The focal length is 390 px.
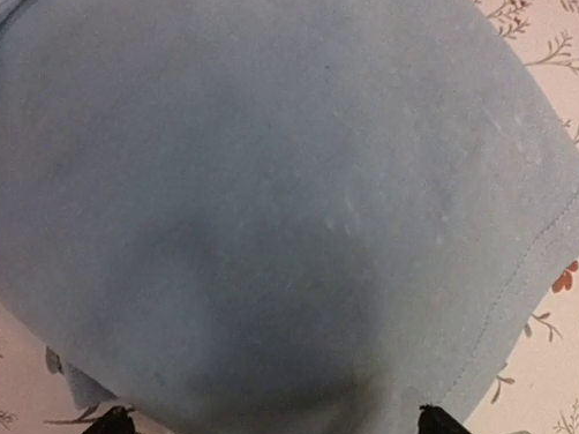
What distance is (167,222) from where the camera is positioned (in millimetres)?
116

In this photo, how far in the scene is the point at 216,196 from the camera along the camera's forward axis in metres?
0.118

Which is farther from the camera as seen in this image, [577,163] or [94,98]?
[577,163]

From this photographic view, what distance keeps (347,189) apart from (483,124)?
59 mm

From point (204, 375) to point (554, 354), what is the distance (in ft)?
0.448

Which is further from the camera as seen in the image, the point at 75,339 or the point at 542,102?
the point at 542,102

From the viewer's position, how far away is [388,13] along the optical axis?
0.128m

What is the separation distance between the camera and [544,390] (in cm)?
12.9

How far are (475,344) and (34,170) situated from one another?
0.539ft

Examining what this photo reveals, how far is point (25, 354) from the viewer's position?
107mm

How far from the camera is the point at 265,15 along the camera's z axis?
4.82 inches

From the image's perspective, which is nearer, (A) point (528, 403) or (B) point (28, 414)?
(B) point (28, 414)

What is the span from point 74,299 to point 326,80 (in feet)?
0.355

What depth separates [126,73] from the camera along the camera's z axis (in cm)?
11.6

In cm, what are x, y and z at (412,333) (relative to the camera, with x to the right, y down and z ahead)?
(4.1, 3.8, 12.3)

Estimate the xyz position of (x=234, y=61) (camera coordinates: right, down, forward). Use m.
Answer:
(-0.017, -0.051, 0.120)

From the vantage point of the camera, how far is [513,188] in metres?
0.130
